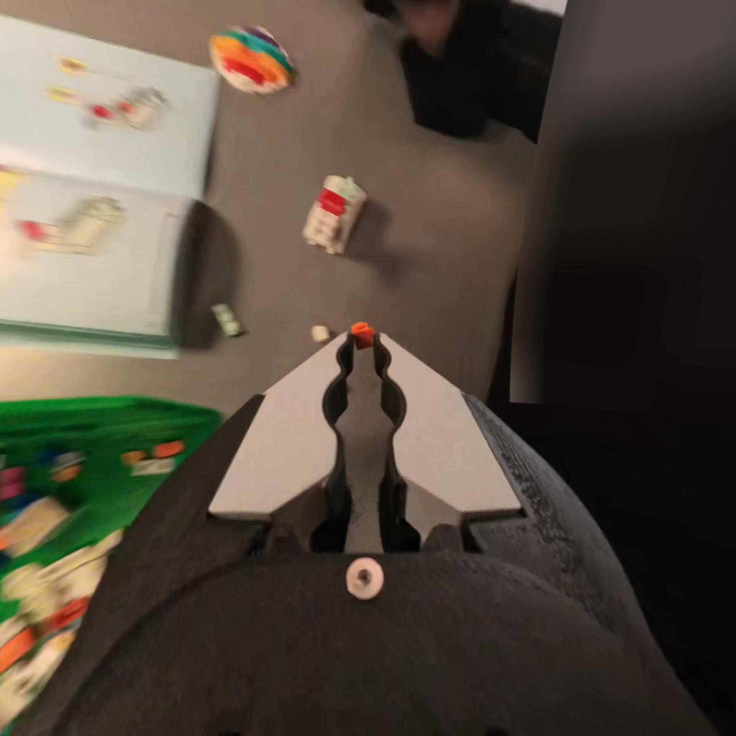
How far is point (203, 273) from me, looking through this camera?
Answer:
About 0.227 metres.
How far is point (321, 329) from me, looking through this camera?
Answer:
About 0.233 metres.
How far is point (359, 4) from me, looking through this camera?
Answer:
About 0.313 metres.
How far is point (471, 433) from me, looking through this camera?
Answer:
About 0.082 metres.
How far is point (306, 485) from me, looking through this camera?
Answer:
About 0.068 metres.
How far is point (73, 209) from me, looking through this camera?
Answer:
About 0.186 metres.
